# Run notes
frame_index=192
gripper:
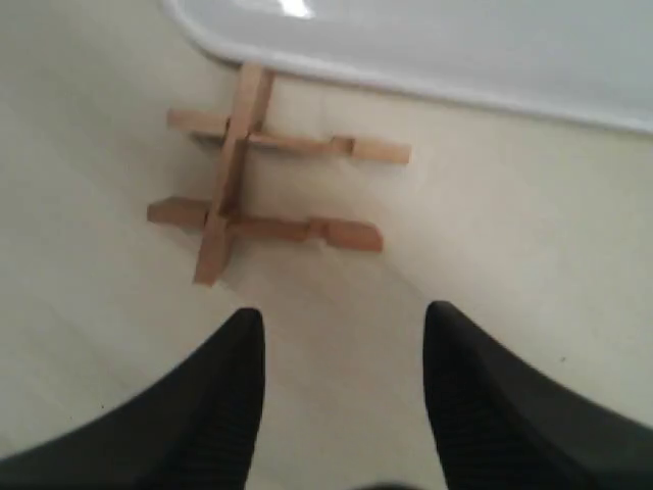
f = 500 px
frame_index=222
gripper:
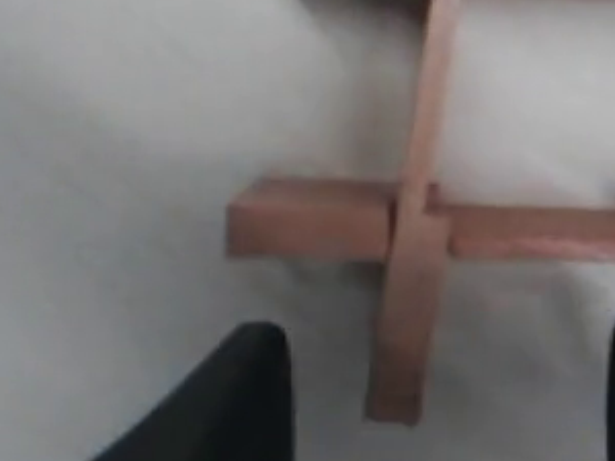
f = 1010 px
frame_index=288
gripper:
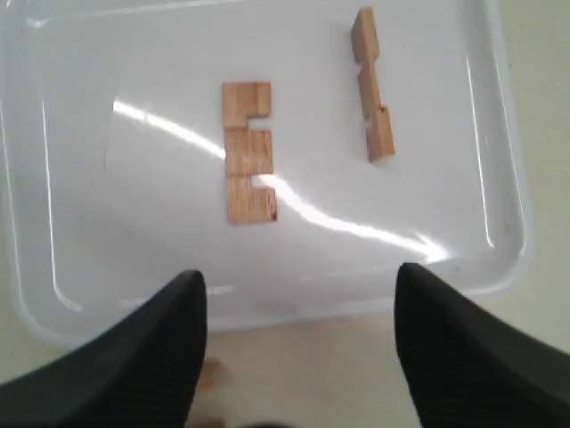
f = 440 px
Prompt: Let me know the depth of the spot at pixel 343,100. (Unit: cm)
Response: 23.4 centimetres

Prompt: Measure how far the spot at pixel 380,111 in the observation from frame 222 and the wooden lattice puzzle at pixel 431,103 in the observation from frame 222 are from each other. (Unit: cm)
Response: 2.1 centimetres

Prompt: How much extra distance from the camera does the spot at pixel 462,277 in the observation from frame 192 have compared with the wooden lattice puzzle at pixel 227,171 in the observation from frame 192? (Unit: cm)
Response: 2.9 centimetres

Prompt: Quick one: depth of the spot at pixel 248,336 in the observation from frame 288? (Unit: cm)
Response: 22.7 centimetres

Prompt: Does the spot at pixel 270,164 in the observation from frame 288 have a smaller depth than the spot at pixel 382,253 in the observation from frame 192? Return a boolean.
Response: False

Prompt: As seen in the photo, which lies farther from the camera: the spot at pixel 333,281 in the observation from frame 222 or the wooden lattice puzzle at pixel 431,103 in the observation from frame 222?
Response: The spot at pixel 333,281 in the observation from frame 222

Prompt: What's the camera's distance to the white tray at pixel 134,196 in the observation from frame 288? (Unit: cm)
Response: 22.5 centimetres

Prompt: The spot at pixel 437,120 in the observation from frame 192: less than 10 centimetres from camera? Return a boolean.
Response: False

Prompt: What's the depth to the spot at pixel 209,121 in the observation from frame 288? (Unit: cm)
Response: 22.9 centimetres

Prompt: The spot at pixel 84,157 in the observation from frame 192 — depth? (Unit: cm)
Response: 18.0 centimetres

